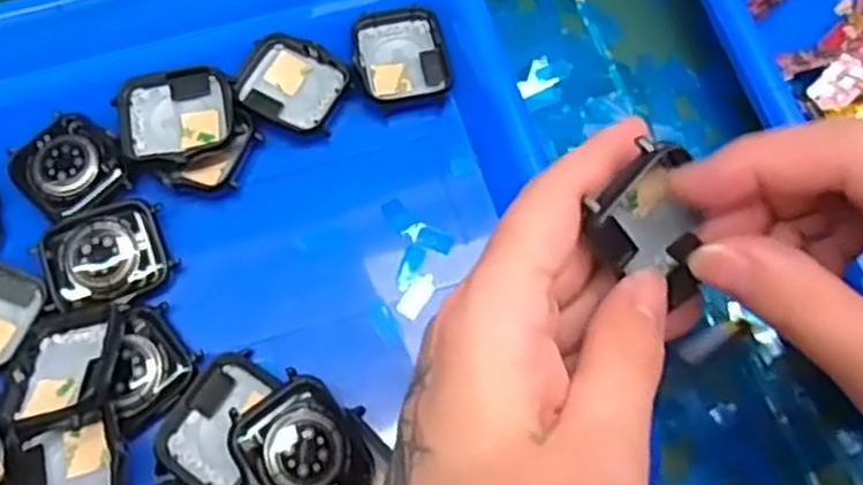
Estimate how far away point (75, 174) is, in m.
0.315
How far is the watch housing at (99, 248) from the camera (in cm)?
30.0
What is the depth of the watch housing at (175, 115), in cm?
32.2
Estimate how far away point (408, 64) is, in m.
0.337
